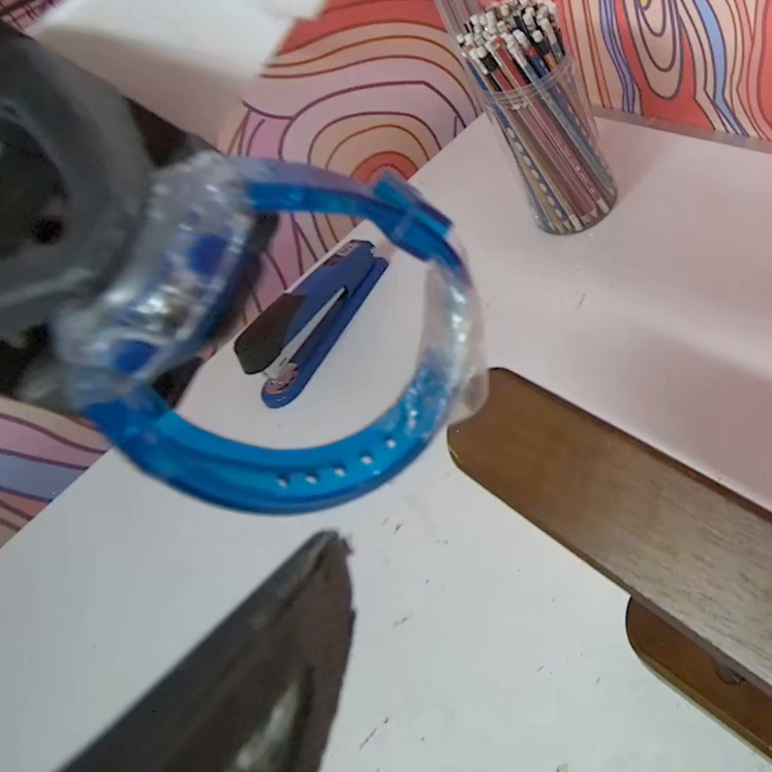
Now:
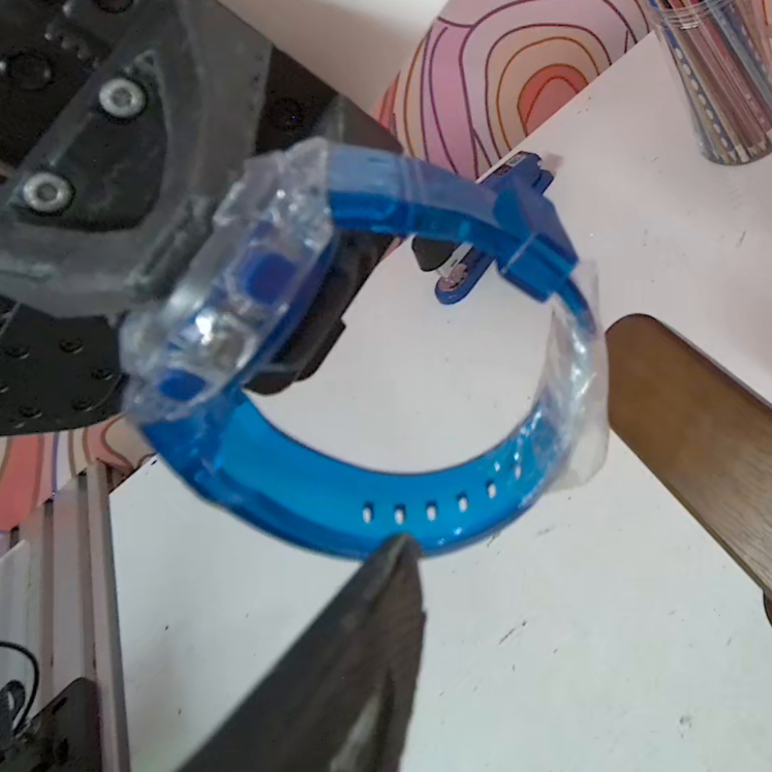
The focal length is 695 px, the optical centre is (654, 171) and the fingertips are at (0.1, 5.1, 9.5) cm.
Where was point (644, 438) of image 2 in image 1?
[504, 479]
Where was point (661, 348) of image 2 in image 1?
[516, 395]
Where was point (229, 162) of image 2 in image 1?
[139, 175]
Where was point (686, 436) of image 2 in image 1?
[545, 469]
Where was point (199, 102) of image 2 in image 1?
[87, 133]
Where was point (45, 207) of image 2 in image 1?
out of view
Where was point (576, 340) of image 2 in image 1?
[454, 292]
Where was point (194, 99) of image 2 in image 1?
[79, 131]
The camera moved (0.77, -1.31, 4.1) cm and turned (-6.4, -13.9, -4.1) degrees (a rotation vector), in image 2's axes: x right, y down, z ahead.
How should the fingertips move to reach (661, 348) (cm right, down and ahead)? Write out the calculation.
Match in image 1: (516, 395)
Lens distortion: small, but non-square pixels can throw off triangulation
Depth: about 29.5 cm
Right of the camera: about 0.3 cm
Down from the camera: about 7.0 cm
Offset = (right, down, depth) - fingertips = (0.3, 7.0, 29.5) - (0.1, 5.1, 9.5) = (0.2, 1.9, 20.0) cm
Is that point where the fingertips would close? no
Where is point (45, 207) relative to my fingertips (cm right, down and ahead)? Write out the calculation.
Match in image 1: out of view, so can't triangulate
Depth: about 13.0 cm
Right of the camera = (x - centre x) * depth / focal length = (45 - 654) * 13.0 / 695 = -11.4 cm
Down from the camera = (y - centre y) * depth / focal length = (207 - 171) * 13.0 / 695 = 0.7 cm
Offset = (right, down, depth) - fingertips = (-11.4, 0.7, 13.0) - (0.1, 5.1, 9.5) = (-11.5, -4.4, 3.5) cm
Is that point where the fingertips would close? no
